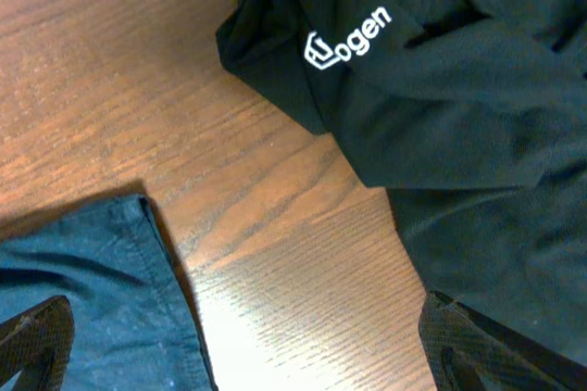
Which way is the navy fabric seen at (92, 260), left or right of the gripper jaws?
Left.
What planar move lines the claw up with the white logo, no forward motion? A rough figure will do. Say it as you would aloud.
Right two inches; up two inches.
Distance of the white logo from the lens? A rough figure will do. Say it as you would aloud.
Eight inches.
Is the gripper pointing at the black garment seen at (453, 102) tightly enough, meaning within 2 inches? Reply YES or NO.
NO.
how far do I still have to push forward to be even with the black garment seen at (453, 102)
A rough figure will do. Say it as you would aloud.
Five inches.
